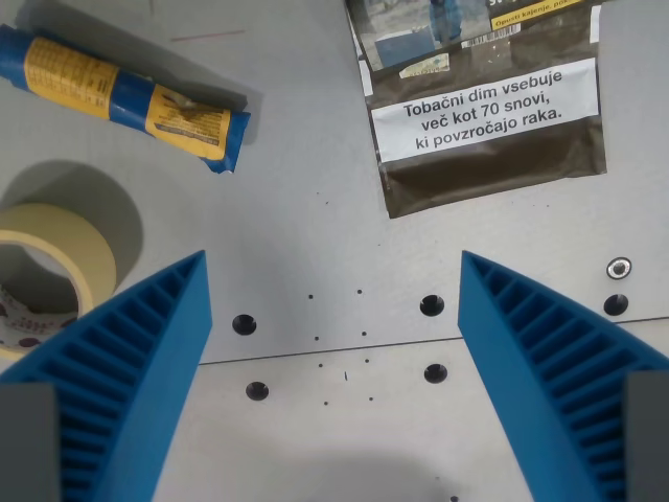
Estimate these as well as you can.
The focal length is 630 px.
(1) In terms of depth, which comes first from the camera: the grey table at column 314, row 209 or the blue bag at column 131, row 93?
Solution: The blue bag
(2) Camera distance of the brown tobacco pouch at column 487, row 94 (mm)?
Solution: 400 mm
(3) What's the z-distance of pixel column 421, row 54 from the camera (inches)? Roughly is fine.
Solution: 15 in
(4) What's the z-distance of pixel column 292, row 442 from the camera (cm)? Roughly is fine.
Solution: 52 cm
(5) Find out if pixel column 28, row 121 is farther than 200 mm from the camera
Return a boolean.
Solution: True
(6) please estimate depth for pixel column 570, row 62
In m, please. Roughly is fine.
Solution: 0.39 m
